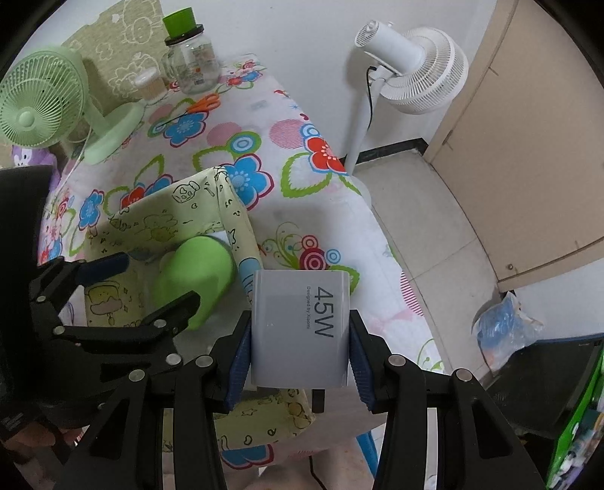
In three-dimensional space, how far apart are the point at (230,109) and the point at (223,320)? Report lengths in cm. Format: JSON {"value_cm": 32.6}
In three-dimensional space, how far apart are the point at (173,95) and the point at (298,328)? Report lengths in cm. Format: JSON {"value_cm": 52.3}
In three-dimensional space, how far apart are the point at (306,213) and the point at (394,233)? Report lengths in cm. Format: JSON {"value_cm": 88.9}
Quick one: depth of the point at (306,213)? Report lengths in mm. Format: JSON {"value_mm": 255}
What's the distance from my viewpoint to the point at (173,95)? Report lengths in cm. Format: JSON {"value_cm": 34.7}
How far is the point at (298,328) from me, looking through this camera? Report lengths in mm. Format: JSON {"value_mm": 96}
